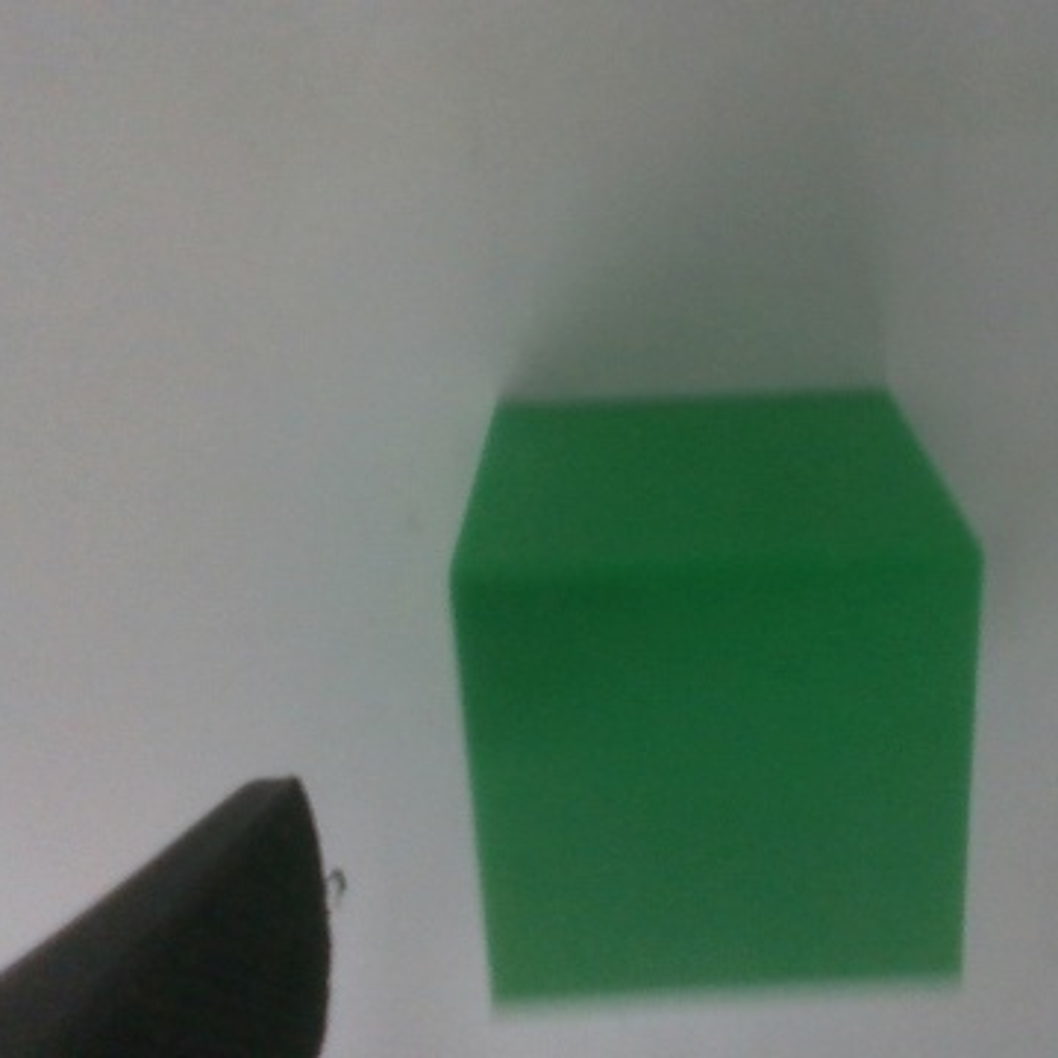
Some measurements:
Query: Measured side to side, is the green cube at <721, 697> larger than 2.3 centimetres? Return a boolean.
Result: true
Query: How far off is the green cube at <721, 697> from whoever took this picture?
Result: 11.8 centimetres
